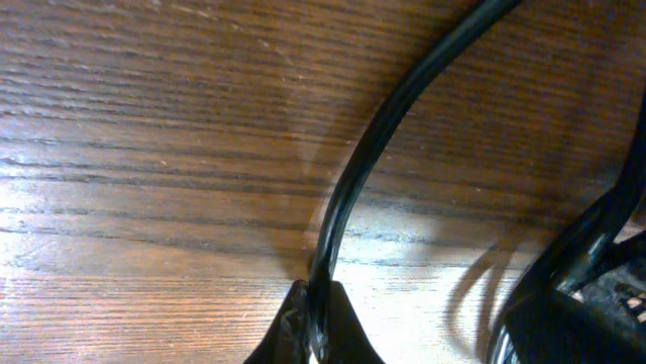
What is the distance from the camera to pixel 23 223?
0.075m

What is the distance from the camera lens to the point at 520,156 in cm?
9.3

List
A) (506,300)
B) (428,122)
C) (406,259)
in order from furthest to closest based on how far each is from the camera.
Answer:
(506,300) > (406,259) > (428,122)

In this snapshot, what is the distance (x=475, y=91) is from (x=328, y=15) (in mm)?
41

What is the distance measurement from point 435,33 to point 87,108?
0.244 feet

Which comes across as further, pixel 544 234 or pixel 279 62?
pixel 544 234

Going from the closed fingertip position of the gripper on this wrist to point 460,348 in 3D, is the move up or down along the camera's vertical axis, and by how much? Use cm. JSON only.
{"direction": "down", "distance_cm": 3.8}

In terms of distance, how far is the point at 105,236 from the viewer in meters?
0.081

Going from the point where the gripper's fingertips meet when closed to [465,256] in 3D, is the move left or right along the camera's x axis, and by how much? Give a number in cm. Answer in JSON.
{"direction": "right", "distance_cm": 4.9}

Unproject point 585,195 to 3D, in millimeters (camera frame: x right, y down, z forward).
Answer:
(86, 4, 107)

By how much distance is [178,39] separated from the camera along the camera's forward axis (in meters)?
0.063

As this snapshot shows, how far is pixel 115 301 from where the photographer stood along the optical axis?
9.2 cm

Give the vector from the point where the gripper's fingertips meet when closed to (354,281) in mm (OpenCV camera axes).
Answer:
(11, -2, 11)

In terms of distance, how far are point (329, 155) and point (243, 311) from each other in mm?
59

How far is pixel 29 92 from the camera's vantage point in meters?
0.062

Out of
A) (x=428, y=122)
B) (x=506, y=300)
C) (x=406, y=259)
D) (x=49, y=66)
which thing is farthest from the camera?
(x=506, y=300)

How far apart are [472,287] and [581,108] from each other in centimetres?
6.9

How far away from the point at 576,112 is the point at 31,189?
137 millimetres

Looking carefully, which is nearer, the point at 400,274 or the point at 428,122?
the point at 428,122

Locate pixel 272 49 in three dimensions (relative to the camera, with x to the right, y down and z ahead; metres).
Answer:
(-0.011, -0.027, 0.067)

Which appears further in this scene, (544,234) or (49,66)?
(544,234)

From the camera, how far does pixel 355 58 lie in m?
0.071

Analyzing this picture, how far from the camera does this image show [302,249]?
95 millimetres

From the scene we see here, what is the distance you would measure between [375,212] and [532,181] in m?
0.050

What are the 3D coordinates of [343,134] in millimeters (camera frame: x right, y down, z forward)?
(5, -11, 79)

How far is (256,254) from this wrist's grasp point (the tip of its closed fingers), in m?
0.023

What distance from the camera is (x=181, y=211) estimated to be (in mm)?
81
